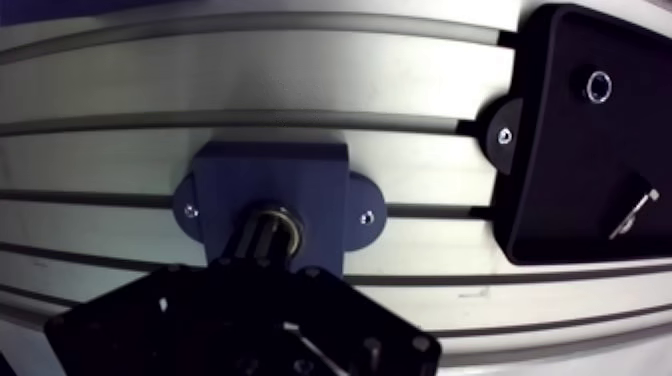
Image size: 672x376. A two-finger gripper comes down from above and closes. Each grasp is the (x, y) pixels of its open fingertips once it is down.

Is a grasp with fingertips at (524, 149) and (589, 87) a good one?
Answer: No

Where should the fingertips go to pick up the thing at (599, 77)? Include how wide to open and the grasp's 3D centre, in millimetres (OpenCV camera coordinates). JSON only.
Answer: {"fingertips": [[575, 118], [594, 44]], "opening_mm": 44, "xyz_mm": [140, -64, 170]}

